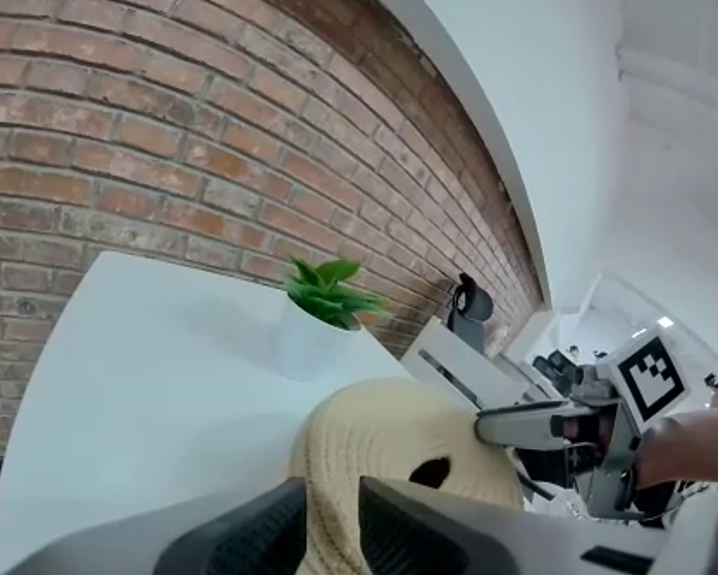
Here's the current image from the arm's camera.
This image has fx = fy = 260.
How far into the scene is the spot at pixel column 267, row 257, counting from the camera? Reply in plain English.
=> Its depth is about 23.7 in.
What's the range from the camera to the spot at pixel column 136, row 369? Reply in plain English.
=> Looks like 7.8 in.
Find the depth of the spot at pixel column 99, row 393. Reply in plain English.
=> Around 5.8 in.
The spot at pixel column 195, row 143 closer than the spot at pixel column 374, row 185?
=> yes
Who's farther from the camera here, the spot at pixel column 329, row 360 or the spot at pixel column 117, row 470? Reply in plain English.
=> The farther one is the spot at pixel column 329, row 360.
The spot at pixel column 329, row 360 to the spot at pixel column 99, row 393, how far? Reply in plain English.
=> About 10.0 in, straight-line.
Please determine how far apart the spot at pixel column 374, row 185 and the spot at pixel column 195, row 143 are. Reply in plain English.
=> Somewhere around 17.2 in.
